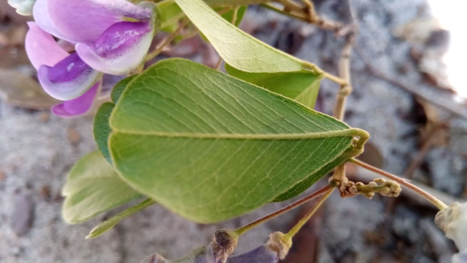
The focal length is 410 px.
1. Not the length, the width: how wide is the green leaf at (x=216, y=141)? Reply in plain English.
Just about 3.2 cm.
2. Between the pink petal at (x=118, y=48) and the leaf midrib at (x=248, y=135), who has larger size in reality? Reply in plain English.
It's the leaf midrib.
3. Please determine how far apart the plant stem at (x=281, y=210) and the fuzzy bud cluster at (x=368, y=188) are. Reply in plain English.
Close to 2.5 cm.
